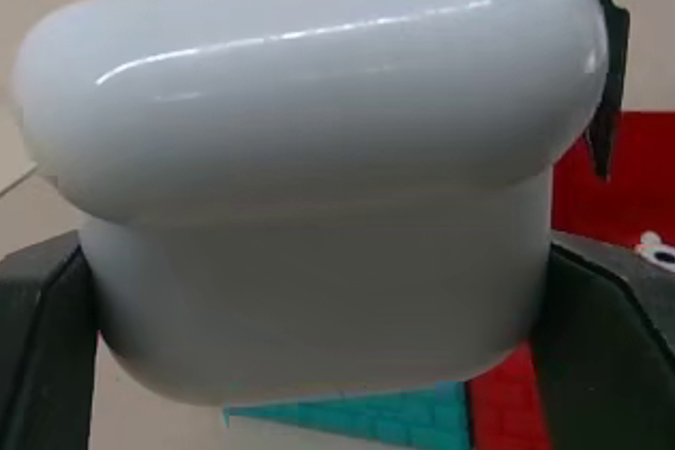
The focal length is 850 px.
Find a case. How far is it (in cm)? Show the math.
Position in the image: (316, 189)
Edge pixels: (84, 214), (565, 150)
Apparent span = sqrt((565 - 84)**2 + (214 - 150)**2) = 485 px
Actual span ~ 4.2 cm
Depth = focal length * actual span / apparent span = 850 * 4.2 / 485 = 7.4 cm
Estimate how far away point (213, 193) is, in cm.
7.2
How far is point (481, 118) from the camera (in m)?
0.069
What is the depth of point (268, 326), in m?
0.089
